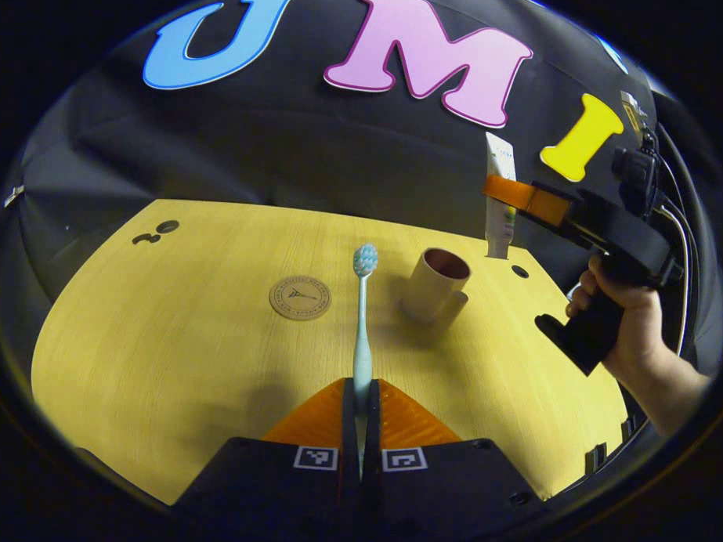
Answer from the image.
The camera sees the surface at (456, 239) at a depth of sixty-one centimetres.
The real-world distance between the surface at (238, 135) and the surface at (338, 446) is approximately fifty-four centimetres.
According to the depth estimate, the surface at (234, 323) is thirty centimetres from the camera.
